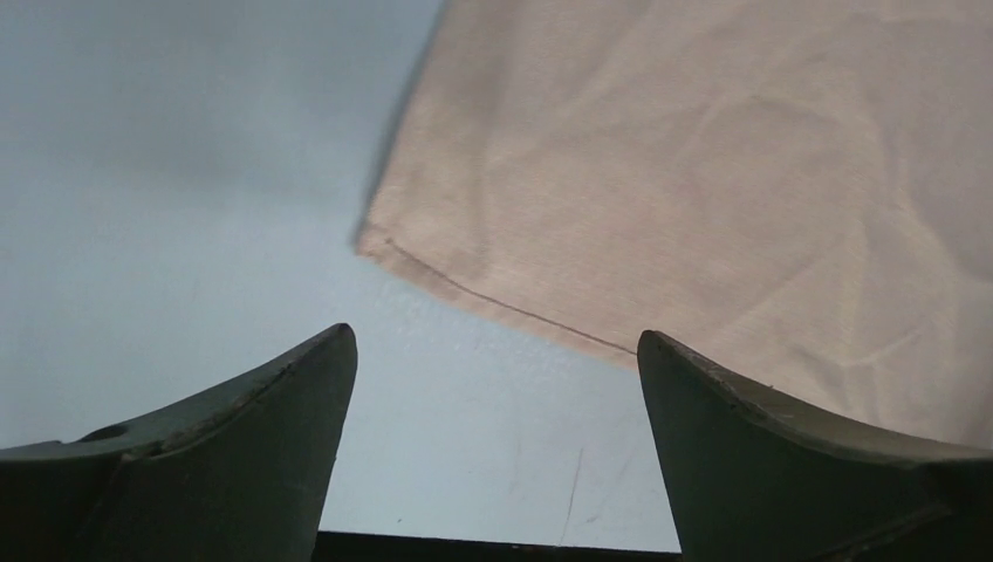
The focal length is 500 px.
By how much, and which way, is the cloth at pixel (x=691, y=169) off to the side of the gripper?

right: 8.6 cm

Tool tip moves 7.2 cm along its heading. Still short of the cloth afterwards? True or false?

true

